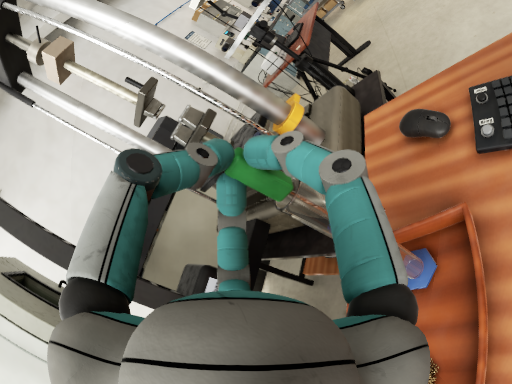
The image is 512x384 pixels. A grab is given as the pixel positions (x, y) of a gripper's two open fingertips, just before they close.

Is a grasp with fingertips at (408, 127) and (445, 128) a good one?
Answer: No

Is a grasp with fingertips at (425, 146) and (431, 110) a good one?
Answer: Yes

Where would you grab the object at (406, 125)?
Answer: [[419, 146], [433, 109]]

